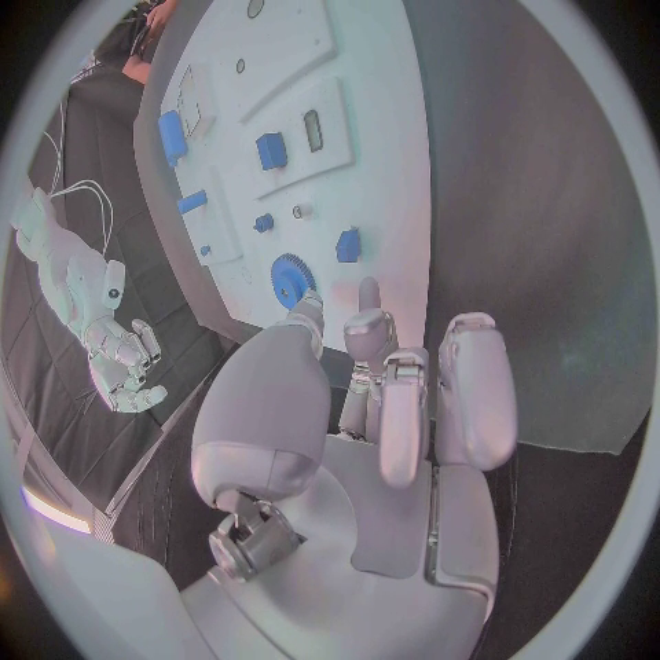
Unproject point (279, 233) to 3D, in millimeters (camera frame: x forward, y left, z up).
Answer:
(187, 58, 88)

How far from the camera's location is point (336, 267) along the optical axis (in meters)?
0.177

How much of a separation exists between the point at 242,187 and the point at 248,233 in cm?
4.9

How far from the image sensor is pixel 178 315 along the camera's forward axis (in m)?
0.903

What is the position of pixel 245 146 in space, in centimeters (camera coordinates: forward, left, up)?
(13.7, 8.7, 14.9)

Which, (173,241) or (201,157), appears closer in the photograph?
(201,157)

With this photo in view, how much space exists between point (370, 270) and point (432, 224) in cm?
6.2

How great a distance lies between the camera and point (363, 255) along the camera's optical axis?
0.503 ft

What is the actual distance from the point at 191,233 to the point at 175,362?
104.8 cm

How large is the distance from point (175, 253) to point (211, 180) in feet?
1.318

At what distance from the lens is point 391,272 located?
0.490 feet

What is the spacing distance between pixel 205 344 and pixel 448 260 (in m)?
1.422

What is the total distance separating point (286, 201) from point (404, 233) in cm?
11.2

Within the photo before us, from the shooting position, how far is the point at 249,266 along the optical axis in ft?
0.818

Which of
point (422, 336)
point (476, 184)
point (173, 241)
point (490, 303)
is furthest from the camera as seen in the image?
point (173, 241)

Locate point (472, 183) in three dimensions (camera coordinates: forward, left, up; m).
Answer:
(0.085, -0.091, 0.078)

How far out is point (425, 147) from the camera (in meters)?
0.084

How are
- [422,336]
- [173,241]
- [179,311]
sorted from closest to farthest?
[422,336] → [173,241] → [179,311]

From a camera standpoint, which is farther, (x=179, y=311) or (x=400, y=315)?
(x=179, y=311)

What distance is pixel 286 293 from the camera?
8.36 inches

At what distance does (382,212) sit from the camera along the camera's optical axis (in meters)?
0.124

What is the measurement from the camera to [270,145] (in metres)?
0.110

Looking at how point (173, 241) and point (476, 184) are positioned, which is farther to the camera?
point (173, 241)
